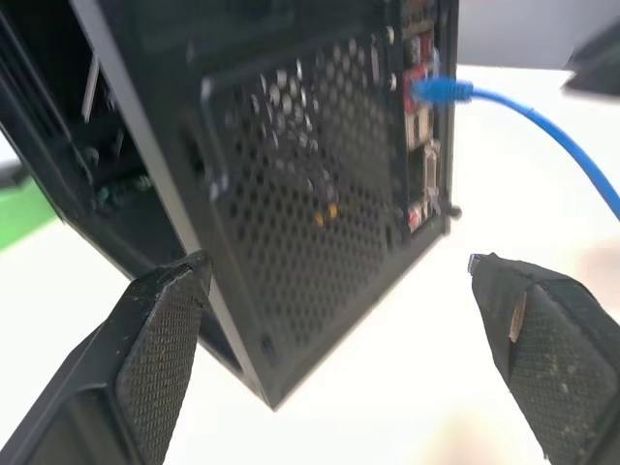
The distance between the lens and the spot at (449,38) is twenty-two centimetres.
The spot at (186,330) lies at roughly eight centimetres from the camera.
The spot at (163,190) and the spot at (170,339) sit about seven centimetres from each other.
